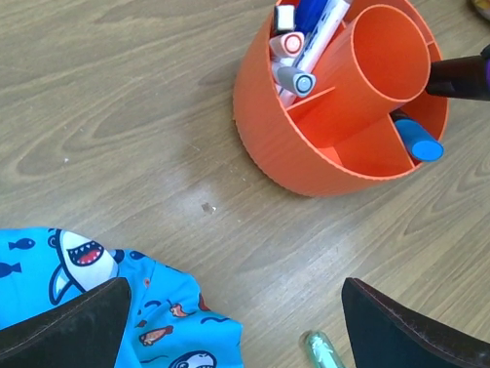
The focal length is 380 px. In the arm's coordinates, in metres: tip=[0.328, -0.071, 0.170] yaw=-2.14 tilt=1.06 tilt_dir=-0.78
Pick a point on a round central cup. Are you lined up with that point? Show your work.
Round central cup: at (395, 44)
Spot straight below the gripper: (179, 291)
Error right in the image ~ 0.128 m
Error up in the image ~ 0.164 m
Image right, in the arm's axes = (cos(yaw), sin(yaw)) = (cos(-2.14), sin(-2.14)) = (-0.539, -0.842)
Image up, in the arm's axes = (-sin(yaw), cos(yaw)) = (0.842, -0.539)
Move = error right * image right + error up * image up = 0.128 * (-0.539, -0.842) + 0.164 * (0.842, -0.539) = (0.069, -0.196) m
Target = tip + move = (0.328, -0.071) + (0.069, -0.196) = (0.397, -0.267) m
Distance to move = sqrt(0.069**2 + (-0.196)**2) = 0.208 m
Lined up (within 0.02 m)? 0.208 >= 0.02, so no
